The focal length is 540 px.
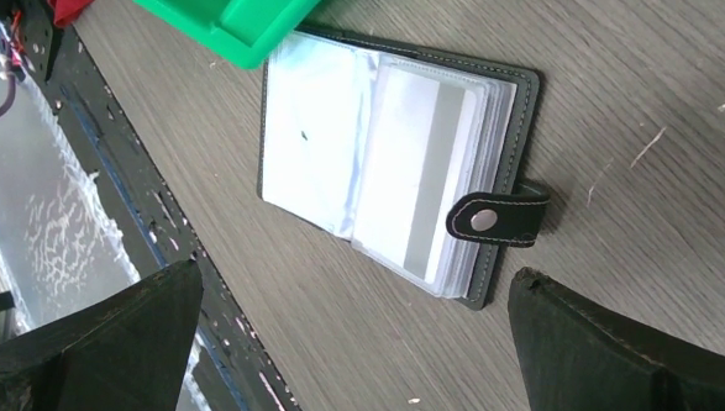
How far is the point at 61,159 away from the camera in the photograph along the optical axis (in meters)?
0.539

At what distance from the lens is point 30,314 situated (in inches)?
28.77

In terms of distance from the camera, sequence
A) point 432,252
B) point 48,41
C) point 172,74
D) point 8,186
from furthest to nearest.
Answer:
point 8,186
point 48,41
point 172,74
point 432,252

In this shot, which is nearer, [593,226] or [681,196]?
[681,196]

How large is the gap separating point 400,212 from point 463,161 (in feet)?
0.139

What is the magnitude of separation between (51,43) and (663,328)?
52.5cm

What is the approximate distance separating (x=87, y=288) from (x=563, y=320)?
0.565 m

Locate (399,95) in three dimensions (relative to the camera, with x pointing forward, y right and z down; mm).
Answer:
(229, 16, -47)

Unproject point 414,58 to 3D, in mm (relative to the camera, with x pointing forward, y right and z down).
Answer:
(228, 22, -62)

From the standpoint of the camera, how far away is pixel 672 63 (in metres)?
0.169

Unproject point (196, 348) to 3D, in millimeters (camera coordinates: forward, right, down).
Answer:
(420, -130, 113)

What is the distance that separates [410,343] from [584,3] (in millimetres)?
173

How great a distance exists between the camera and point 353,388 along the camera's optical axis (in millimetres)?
307

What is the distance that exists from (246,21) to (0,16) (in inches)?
16.32

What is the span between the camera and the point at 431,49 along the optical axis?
0.227 metres

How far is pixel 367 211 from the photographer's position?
0.838ft

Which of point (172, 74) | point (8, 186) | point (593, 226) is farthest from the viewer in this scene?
point (8, 186)

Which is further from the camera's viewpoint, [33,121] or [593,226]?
[33,121]

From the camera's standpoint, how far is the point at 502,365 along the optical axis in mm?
236

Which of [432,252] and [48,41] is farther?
[48,41]

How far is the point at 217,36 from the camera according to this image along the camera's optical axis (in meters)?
0.247

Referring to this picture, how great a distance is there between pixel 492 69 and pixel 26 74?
535mm

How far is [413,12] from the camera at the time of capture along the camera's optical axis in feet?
0.757
